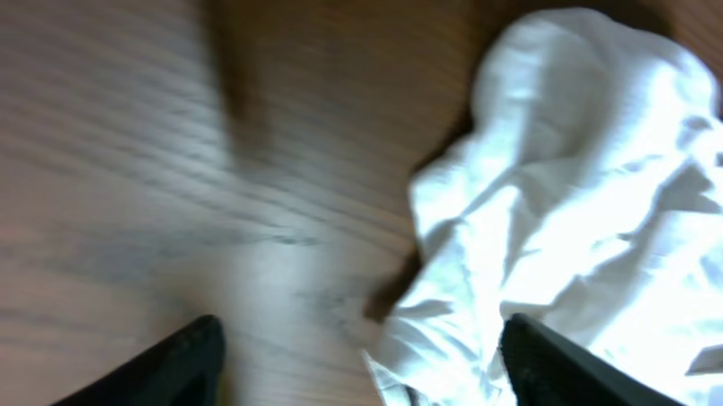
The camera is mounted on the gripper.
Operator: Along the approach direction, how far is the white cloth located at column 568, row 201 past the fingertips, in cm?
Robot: 5 cm
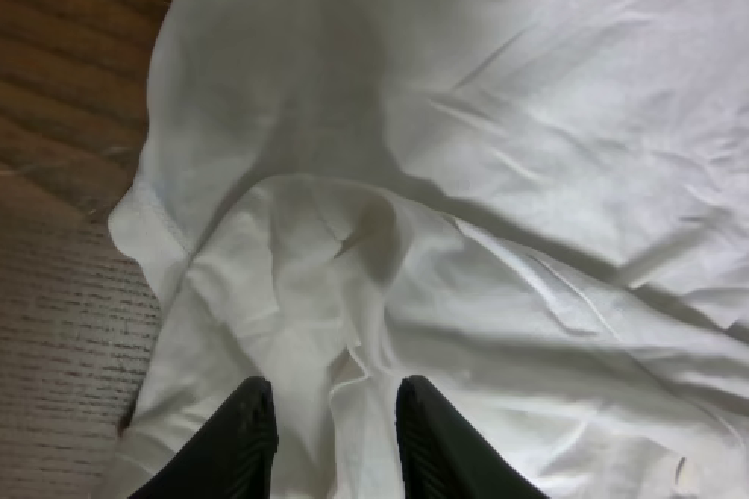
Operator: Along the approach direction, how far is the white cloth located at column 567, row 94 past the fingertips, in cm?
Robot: 10 cm
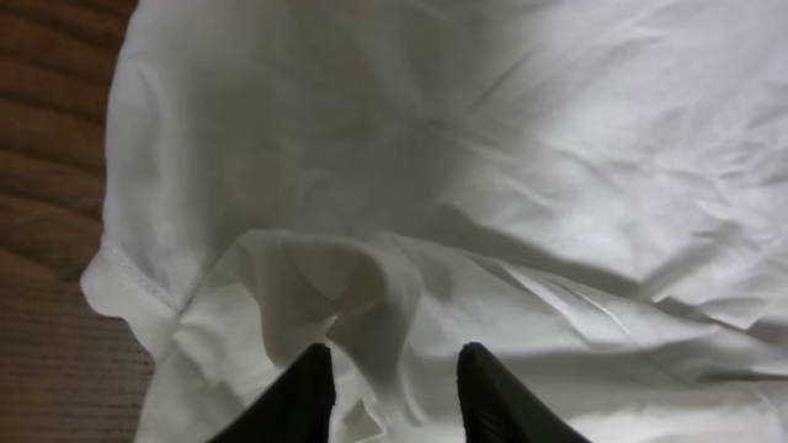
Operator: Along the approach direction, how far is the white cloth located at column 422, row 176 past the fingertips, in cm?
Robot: 6 cm
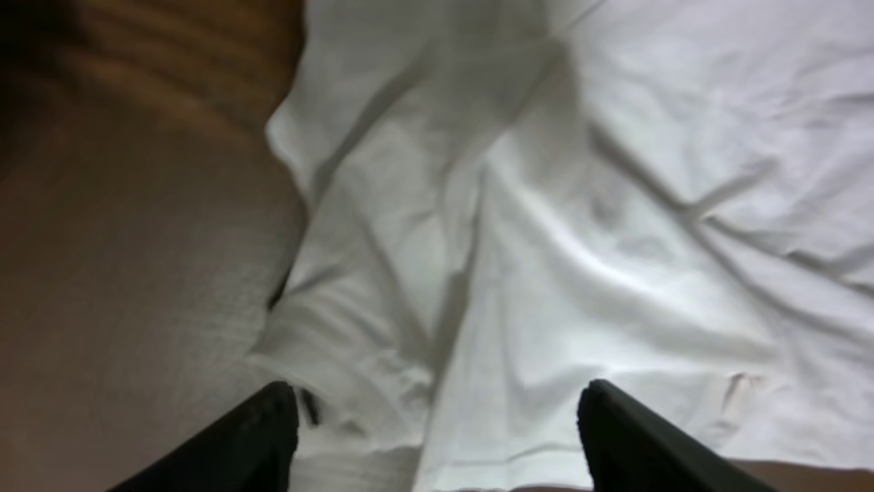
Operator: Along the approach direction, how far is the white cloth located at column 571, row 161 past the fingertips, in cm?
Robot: 12 cm
